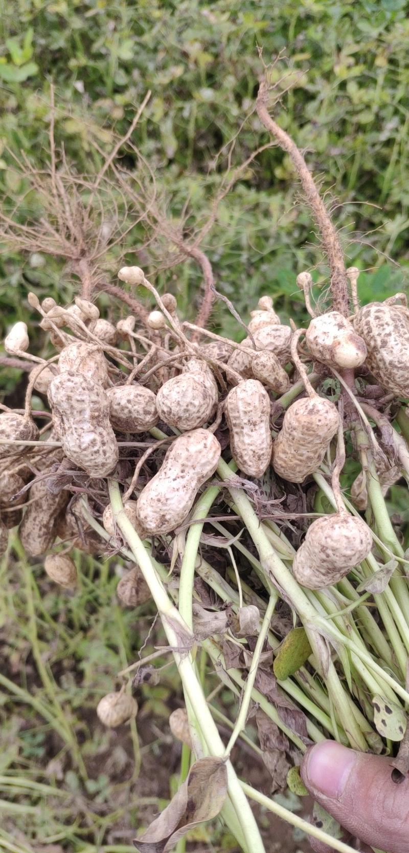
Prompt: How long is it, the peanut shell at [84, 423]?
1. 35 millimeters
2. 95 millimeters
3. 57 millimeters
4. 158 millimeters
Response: 1

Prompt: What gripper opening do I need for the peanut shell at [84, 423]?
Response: 17 millimeters

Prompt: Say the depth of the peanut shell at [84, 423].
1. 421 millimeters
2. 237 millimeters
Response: 2

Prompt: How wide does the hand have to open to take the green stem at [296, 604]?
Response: 4 millimeters

